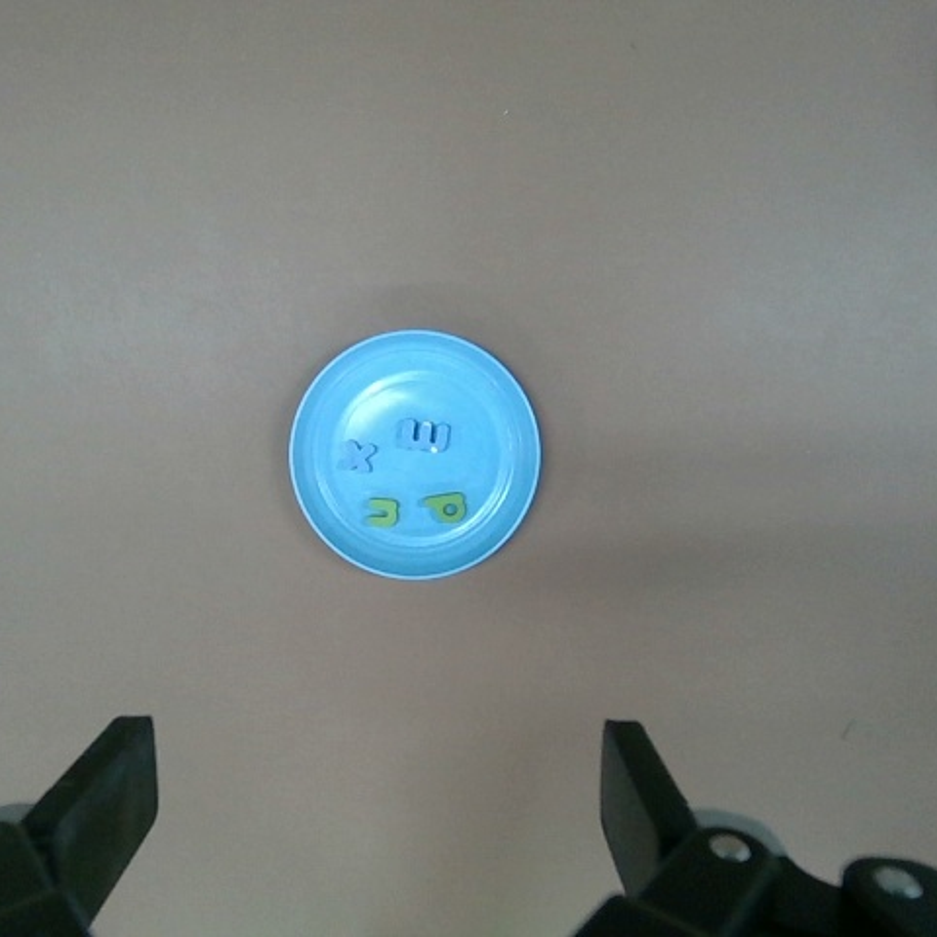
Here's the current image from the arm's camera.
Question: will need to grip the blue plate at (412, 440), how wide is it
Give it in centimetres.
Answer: About 19.8 centimetres

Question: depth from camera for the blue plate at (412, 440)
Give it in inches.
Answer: About 24.3 inches

